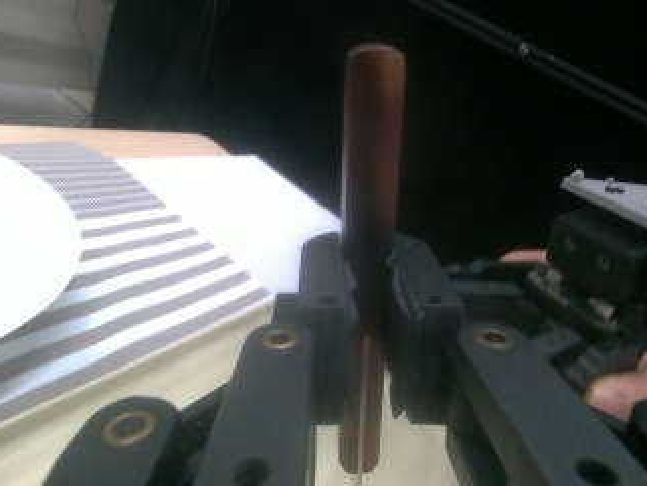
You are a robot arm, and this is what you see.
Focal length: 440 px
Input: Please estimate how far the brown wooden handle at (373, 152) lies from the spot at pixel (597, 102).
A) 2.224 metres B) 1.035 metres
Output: B
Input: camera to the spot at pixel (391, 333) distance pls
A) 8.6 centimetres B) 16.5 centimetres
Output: A
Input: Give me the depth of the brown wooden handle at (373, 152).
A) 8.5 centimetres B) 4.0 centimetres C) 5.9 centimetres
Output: A
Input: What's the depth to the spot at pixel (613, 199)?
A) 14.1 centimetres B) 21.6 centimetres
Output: B
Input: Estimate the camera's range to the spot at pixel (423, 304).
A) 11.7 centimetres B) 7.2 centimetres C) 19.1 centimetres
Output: B
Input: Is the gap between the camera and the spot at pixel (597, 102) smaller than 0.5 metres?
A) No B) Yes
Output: A
